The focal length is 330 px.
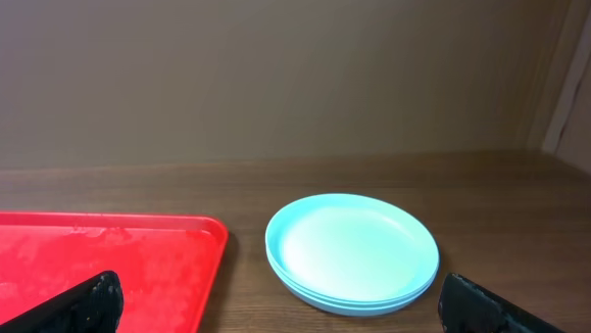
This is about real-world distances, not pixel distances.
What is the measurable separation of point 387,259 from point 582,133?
50.3cm

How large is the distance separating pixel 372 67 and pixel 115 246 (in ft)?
1.575

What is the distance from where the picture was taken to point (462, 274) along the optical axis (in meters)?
0.364

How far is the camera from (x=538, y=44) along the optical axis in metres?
0.591

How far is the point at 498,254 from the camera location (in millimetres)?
393

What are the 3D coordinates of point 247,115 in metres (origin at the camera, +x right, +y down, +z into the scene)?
(-0.087, -0.091, 0.595)

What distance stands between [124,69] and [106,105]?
0.073 metres

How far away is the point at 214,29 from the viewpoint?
1.725 ft

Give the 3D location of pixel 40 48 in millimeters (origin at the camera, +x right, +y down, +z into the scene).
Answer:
(-411, -190, 510)

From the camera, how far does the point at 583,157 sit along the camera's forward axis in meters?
0.612

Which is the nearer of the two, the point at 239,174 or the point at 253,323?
the point at 253,323

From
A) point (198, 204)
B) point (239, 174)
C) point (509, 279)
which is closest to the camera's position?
point (509, 279)

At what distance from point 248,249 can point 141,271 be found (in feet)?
0.399

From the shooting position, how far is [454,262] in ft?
1.249

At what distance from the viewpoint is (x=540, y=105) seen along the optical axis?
64.3 cm

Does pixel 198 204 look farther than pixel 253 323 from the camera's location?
Yes

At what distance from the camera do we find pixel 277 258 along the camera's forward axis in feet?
1.166

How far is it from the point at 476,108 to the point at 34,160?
0.832 metres

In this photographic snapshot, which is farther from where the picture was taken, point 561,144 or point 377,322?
point 561,144

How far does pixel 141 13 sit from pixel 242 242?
38.9 cm

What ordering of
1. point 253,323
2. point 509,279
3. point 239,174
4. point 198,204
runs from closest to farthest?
1. point 253,323
2. point 509,279
3. point 198,204
4. point 239,174

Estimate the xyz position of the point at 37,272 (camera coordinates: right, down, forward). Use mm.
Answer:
(-289, 118, 354)

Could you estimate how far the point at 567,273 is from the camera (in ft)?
1.207
